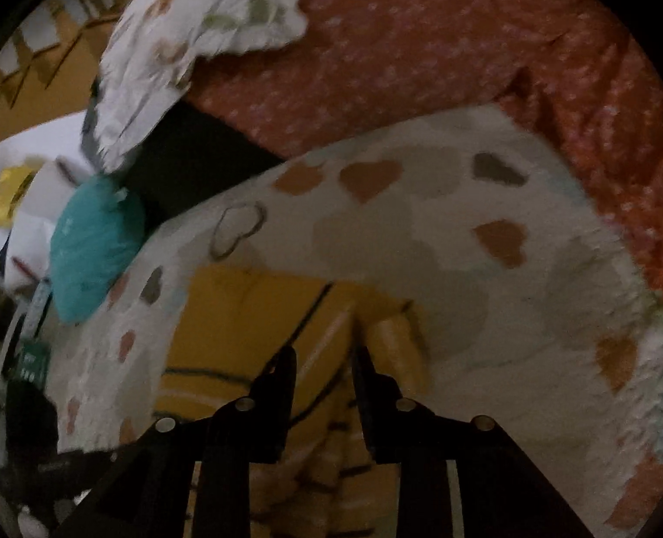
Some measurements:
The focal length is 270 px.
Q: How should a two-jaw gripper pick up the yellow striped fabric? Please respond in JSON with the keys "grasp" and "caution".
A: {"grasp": "Close the jaws on a raised fold of the fabric and lift slowly.", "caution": "Avoid pinching the patterned bedding underneath."}
Q: From where the camera is, is the spot at pixel (450, 100) the more distant one compared to the spot at pixel (348, 240)? Reply YES or NO.
A: YES.
Q: is the spot at pixel (208, 107) closer than 10 cm to the camera
Reply YES or NO.
A: NO.
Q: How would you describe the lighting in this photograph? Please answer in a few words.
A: Dim, with dark shadows.
Q: Let me know the depth of the spot at pixel (492, 195). Tell me briefly.
A: Approximately 25.7 cm.
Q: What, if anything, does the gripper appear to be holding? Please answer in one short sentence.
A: The gripper's jaws are open and do not appear to be holding anything.
Q: Depth comparison between the quilt at (477, 289) and the spot at pixel (450, 407): which is farther? Tell me briefly.
A: My answer is the quilt at (477, 289).
